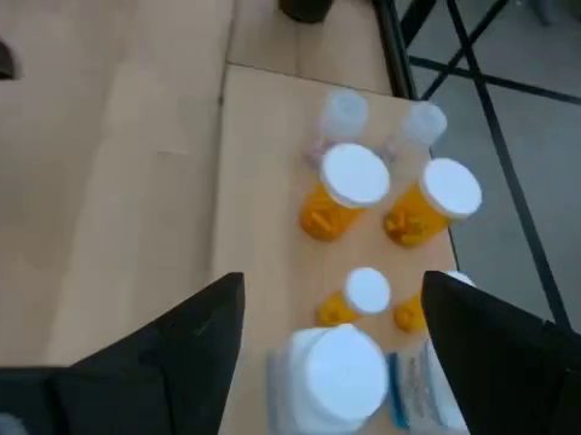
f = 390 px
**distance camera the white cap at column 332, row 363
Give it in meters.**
Roughly 0.168 meters

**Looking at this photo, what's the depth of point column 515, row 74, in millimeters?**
Roughly 2098 millimeters

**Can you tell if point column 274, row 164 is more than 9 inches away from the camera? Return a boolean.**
True

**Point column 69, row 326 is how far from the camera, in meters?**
Roughly 0.265 meters

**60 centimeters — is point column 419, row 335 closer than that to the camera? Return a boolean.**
True

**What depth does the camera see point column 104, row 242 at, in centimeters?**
Roughly 29.7 centimeters

